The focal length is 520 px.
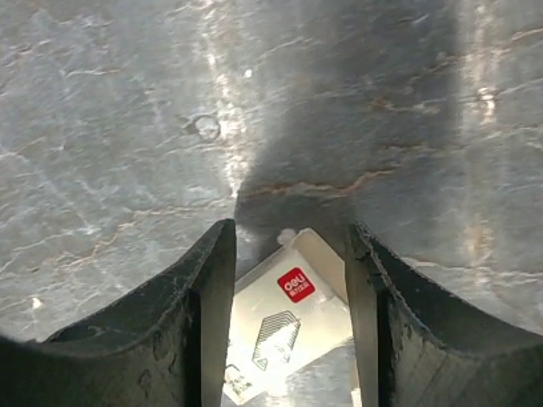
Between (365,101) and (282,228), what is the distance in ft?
0.15

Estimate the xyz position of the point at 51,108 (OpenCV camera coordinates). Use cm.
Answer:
(-6.6, -2.9, 15.7)

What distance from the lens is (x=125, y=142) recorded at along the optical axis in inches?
6.16

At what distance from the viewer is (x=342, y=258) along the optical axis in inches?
6.22

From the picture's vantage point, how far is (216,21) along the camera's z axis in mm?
135

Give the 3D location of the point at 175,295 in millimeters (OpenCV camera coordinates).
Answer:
(-17, 16, 94)

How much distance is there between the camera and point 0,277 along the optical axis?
190 mm

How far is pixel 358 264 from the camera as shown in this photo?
120 mm

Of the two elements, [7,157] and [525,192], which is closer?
[525,192]

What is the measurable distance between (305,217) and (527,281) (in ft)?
0.22

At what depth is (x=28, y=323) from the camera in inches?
7.78

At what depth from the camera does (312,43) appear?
0.13 meters

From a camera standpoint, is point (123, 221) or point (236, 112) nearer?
point (236, 112)

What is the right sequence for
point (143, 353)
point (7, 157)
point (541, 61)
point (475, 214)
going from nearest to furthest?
point (143, 353)
point (541, 61)
point (475, 214)
point (7, 157)

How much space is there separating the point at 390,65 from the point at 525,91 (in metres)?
0.03

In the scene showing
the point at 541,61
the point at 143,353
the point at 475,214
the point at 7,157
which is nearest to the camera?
the point at 143,353

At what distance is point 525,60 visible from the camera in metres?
0.12

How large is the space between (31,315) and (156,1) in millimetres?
125

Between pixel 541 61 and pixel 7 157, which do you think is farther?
pixel 7 157

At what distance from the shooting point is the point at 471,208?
14.2 centimetres

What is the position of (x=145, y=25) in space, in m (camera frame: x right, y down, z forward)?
(-0.034, -0.048, 0.140)

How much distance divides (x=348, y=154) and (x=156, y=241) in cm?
6.8
